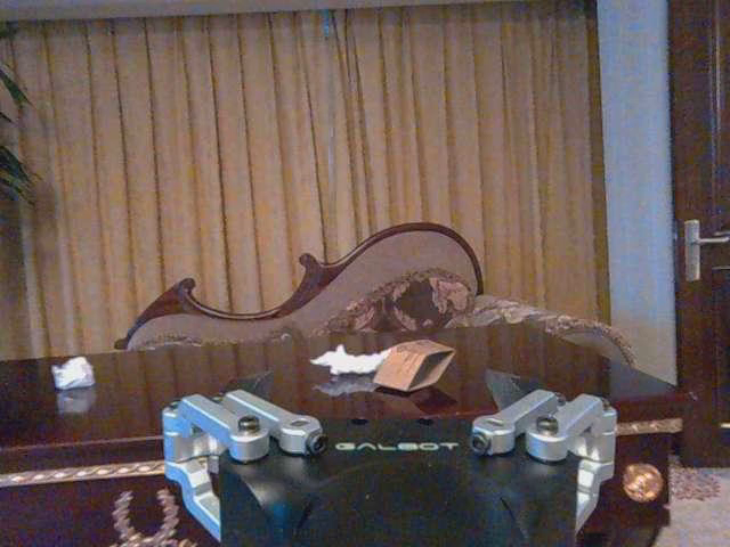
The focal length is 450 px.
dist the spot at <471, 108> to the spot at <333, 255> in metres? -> 1.18 m
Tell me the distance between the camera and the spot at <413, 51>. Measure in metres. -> 2.57 m
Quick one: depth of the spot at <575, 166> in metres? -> 2.65 m
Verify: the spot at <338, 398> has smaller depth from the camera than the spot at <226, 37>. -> yes
